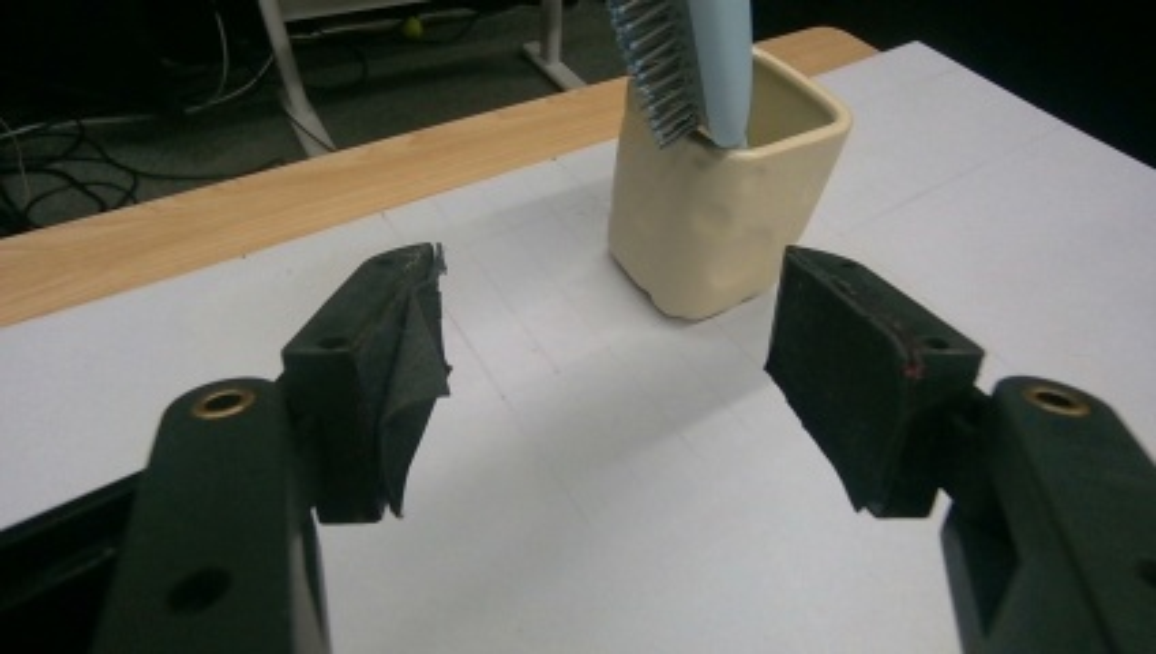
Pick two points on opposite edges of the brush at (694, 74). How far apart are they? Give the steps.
Physical size: about 4.1 cm
Edges: (631, 74), (751, 74)
Size in the image = 751 - 631 = 120 px
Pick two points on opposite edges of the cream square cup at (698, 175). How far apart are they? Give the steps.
Physical size: about 9.8 cm
Edges: (620, 138), (805, 225)
Size in the image = sqrt((805 - 620)^2 + (225 - 138)^2) = 204 px
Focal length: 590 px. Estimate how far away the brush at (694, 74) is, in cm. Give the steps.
Distance = focal length * physical size / size in the image = 590 * 4.1 / 120 = 20.2 cm
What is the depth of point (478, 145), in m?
0.434
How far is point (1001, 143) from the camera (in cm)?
45.4
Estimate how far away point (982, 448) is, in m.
0.074
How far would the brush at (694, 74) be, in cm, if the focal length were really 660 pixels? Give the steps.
Distance = focal length * physical size / size in the image = 660 * 4.1 / 120 = 22.5 cm
